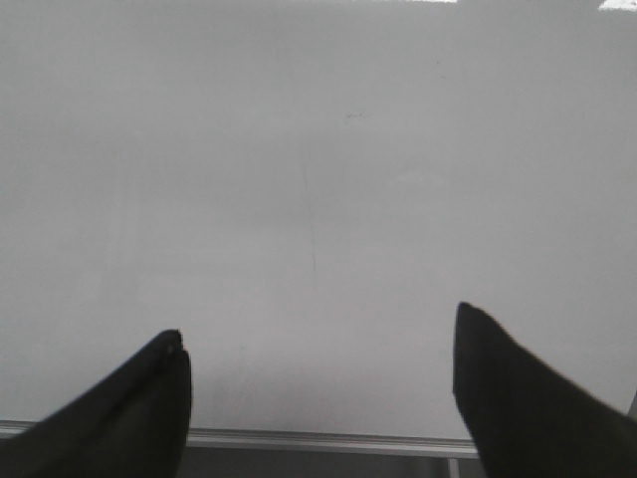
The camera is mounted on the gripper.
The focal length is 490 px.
estimated depth of the board at (298, 148) (m) ... 0.290
depth at point (517, 307) (m) ... 0.331
camera-to-point (528, 182) distance (m) ... 0.297
point (503, 275) depth estimate (m) ... 0.322
depth reading for point (560, 58) (m) ... 0.268
point (235, 256) z distance from camera (m) ... 0.319
viewer distance to point (527, 296) (m) ... 0.328
